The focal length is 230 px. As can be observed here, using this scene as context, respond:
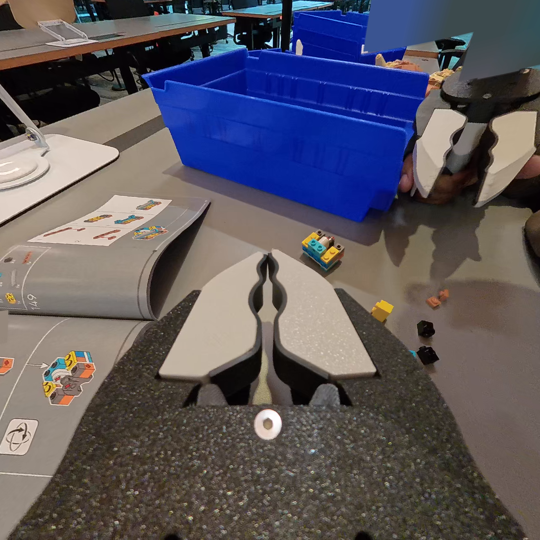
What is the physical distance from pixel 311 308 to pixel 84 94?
7.926 ft

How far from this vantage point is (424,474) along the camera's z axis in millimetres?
43

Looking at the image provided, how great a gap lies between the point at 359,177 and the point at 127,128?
424mm

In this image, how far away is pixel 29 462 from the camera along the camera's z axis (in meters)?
0.118

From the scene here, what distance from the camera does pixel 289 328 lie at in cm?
7.8

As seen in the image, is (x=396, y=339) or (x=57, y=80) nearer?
(x=396, y=339)

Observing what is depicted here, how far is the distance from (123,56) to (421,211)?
2.213 m

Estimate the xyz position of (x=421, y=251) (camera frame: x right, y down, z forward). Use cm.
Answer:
(15.8, -1.9, 23.6)

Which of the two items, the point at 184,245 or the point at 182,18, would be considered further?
the point at 182,18

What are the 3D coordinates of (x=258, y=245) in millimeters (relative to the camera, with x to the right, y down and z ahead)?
(-12, -26, 236)

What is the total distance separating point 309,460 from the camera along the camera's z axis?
45 millimetres

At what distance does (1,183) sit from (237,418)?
1.362ft

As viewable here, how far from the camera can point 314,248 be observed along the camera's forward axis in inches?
7.94

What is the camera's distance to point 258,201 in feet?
0.930

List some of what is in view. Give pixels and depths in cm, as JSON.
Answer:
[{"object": "grey table", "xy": [263, 204], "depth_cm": 27.9}, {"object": "blue bin", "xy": [292, 152], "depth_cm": 22.8}, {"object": "open booklet", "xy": [87, 277], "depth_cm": 16.6}]

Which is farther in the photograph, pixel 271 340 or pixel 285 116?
pixel 285 116

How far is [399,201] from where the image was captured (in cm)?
29.0

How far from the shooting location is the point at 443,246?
24.1cm
